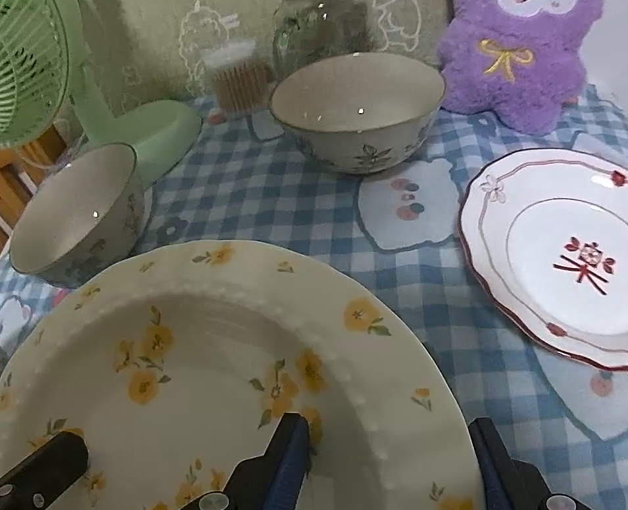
Operator: How far does the point at x=509, y=195 lie from the point of view of this shot?
(A) 13.2 centimeters
(B) 24.9 centimeters
Robot: B
Operator: Please report the distance between the lens and the point at x=372, y=60.
(A) 46.9 centimeters
(B) 20.5 centimeters
(C) 71.1 centimeters
(D) 31.0 centimeters
Robot: D
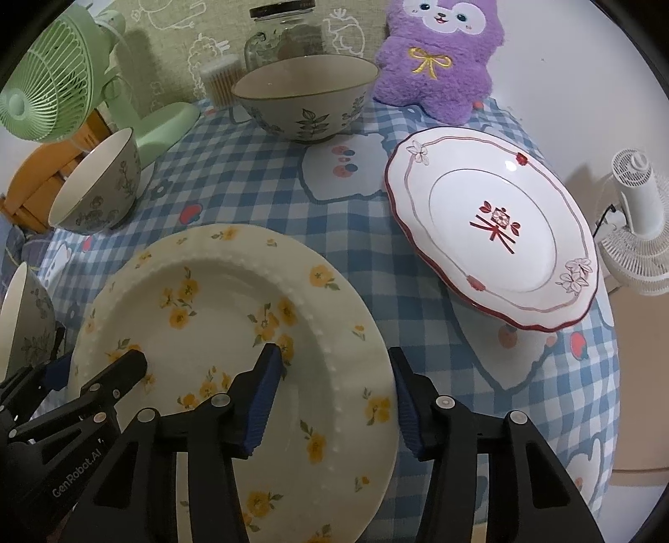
Operator: How far does the point at x=274, y=238 lie from the point of view of this shot?
(A) 53.5 centimeters
(B) 26.8 centimeters
(C) 13.4 centimeters
Robot: C
Operator: Please report the distance between the lens and the point at x=435, y=423.
(A) 6.8 centimeters
(B) 3.4 centimeters
(C) 13.6 centimeters
Robot: A
